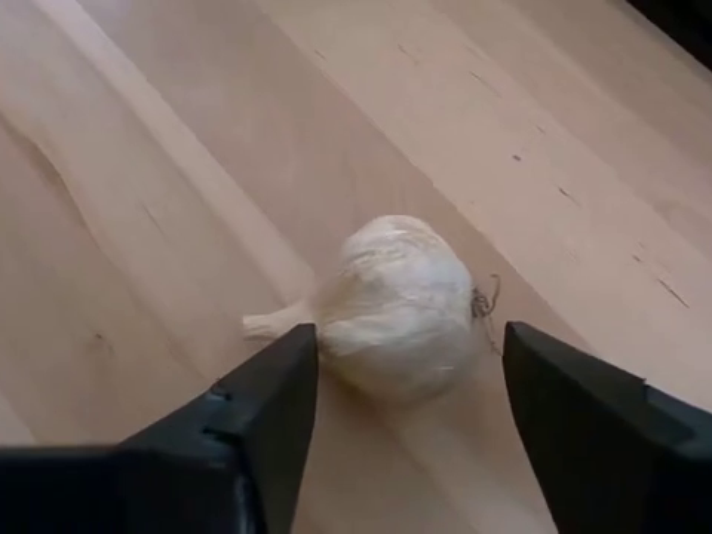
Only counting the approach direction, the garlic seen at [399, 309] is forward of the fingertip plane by 14mm.
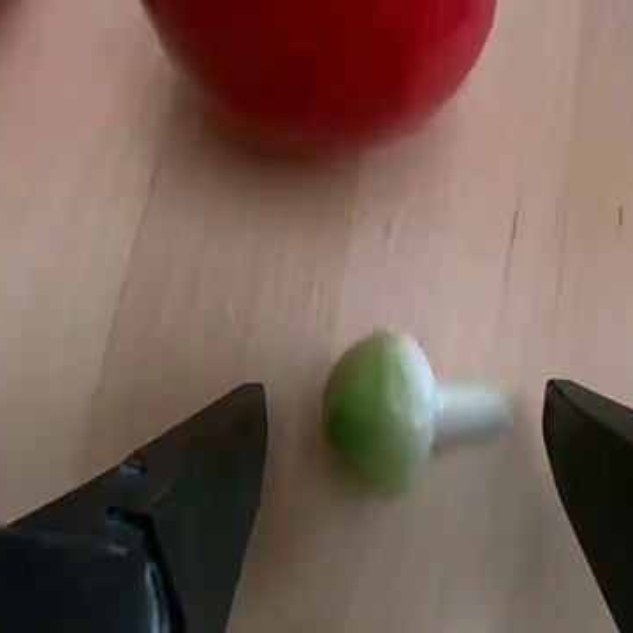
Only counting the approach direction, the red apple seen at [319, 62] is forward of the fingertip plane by 11mm.
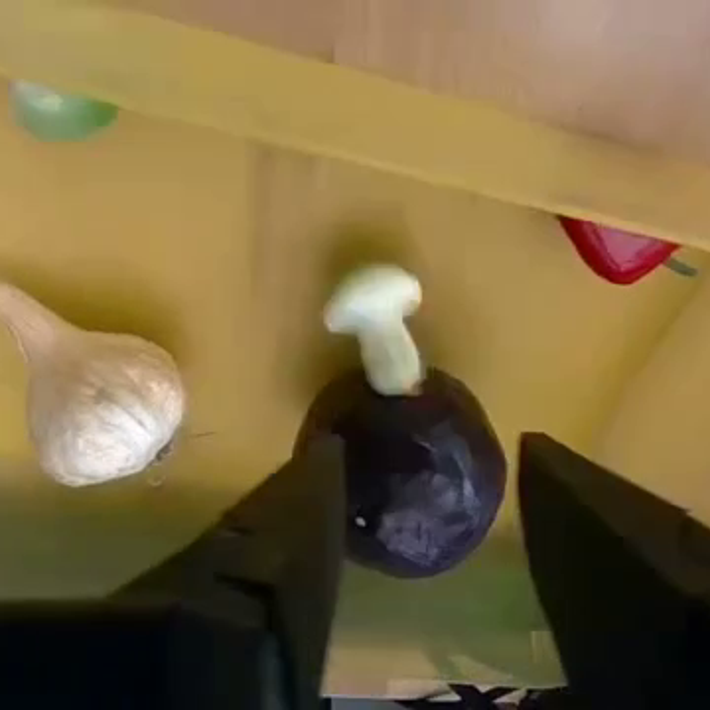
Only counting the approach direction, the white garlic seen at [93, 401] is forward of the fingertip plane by 73mm.
